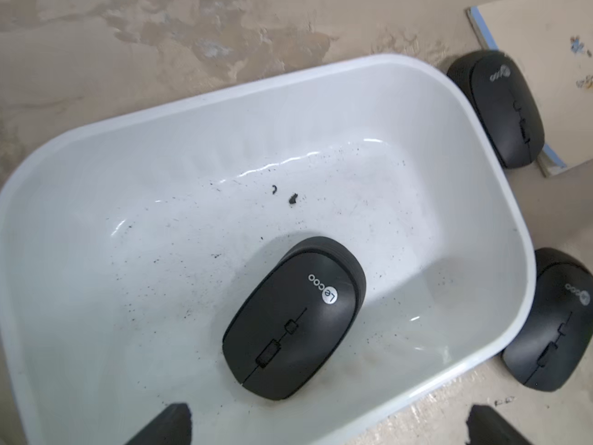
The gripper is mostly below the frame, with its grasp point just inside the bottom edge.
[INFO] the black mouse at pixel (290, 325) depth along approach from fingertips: 74mm
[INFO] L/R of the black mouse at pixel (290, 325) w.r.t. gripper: left
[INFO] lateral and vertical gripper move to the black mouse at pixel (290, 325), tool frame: left by 25mm / down by 28mm
